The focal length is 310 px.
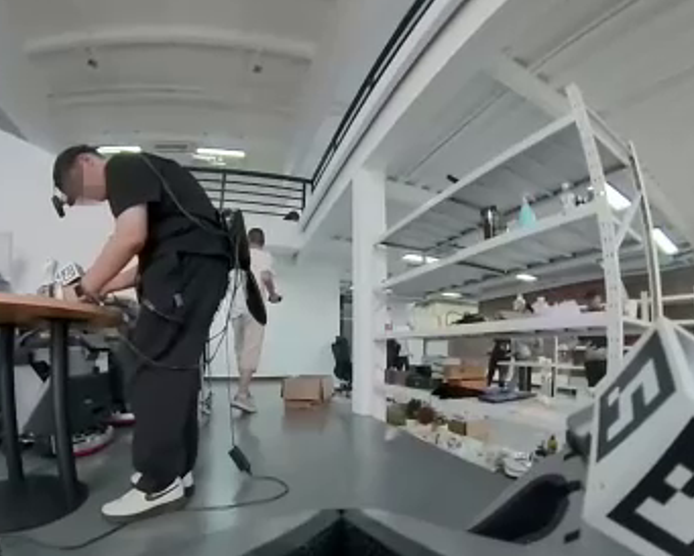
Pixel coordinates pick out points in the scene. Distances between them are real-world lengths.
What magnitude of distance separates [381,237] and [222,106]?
553.2 centimetres

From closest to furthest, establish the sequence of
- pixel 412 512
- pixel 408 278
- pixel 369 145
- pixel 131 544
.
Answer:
pixel 131 544, pixel 412 512, pixel 408 278, pixel 369 145

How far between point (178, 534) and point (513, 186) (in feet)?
7.620

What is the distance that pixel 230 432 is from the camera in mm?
1901

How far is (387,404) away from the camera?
8.854 feet

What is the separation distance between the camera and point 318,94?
18.007 ft

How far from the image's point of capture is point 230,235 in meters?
1.151

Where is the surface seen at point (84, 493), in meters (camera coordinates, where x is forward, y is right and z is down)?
(0.806, -1.100, 0.818)

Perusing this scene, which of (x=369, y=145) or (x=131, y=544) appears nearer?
(x=131, y=544)

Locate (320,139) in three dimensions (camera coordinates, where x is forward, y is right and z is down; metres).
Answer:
(6.198, -0.508, -2.803)

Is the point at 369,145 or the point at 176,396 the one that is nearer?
the point at 176,396

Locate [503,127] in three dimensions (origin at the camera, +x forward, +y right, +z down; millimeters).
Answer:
(2682, 1418, -1442)

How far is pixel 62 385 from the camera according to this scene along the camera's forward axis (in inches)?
33.21

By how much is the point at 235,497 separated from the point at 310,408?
1950 mm

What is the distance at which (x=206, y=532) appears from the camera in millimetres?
710

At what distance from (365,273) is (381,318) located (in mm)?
427

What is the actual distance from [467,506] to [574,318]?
2.776 feet

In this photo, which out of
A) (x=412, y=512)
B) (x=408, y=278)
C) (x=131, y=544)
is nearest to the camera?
(x=131, y=544)

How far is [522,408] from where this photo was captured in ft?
4.257

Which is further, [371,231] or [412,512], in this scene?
[371,231]

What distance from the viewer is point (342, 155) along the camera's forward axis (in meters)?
3.335

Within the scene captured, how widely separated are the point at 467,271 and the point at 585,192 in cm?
91.2

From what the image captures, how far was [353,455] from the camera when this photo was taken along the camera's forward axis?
59.84 inches
